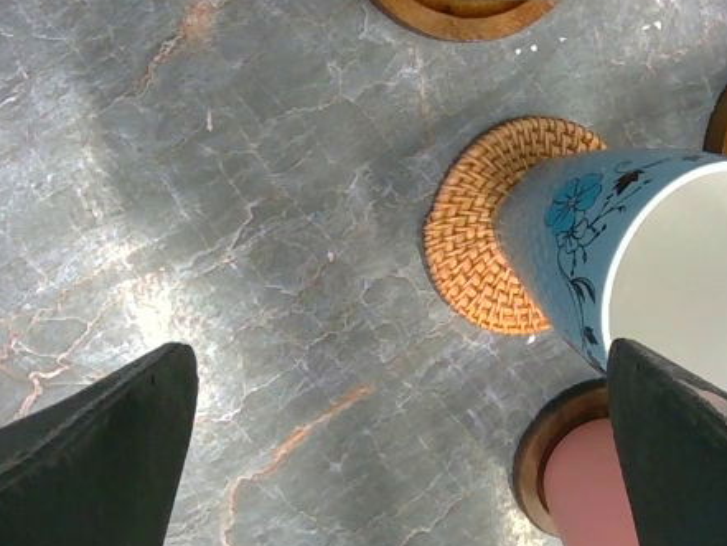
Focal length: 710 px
Looking through the camera, the spot at column 477, row 428 is about 13.5 in away.
Judging by eye, the spot at column 18, row 454 is 3.5 in from the camera.
Between the spot at column 150, row 403 and the spot at column 465, row 525, the one closer to the camera is the spot at column 150, row 403.
The spot at column 18, row 454 lies at a distance from the spot at column 477, row 428 of about 10.9 in.
The actual distance between the spot at column 465, row 525 and the spot at column 467, row 428 is close to 2.2 in.
